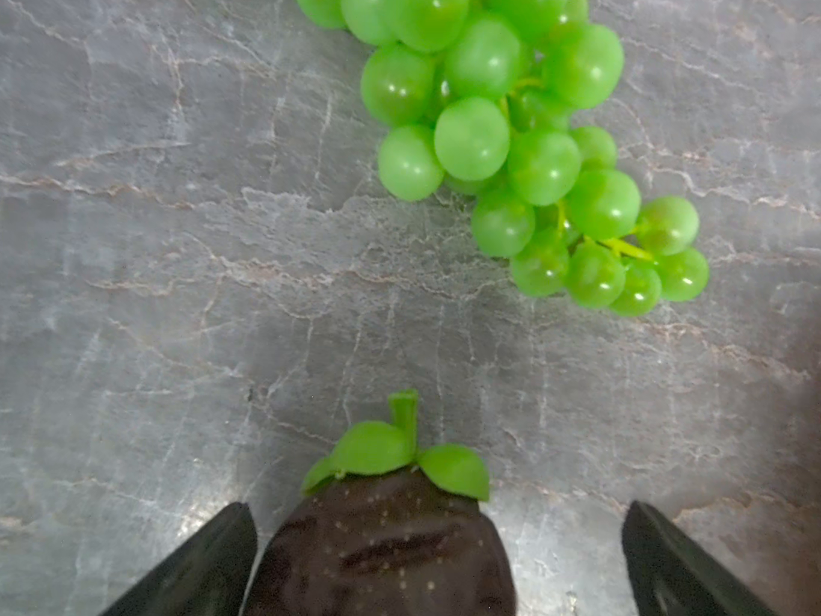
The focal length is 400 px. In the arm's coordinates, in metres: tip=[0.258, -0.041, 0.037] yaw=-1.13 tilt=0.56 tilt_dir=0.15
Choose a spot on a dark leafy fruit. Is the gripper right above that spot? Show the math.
Dark leafy fruit: at (379, 562)
Where the gripper would land: (437, 524)
Error right in the image ≈ -0.014 m
Error up in the image ≈ -0.001 m
Image right, in the arm's axes = (cos(yaw), sin(yaw)) = (cos(-1.13), sin(-1.13)) = (0.427, -0.904)
Image up, in the arm's axes = (-sin(yaw), cos(yaw)) = (0.904, 0.427)
Move = error right · image right + error up · image up = -0.014 · (0.427, -0.904) + (-0.001) · (0.904, 0.427) = (-0.007, 0.012) m
Target = tip + move = (0.258, -0.041) + (-0.007, 0.012) = (0.251, -0.029) m
Distance to move = √((-0.007)² + 0.012²) = 0.014 m
Lined up (within 0.02 m)? 0.014 < 0.02, so yes
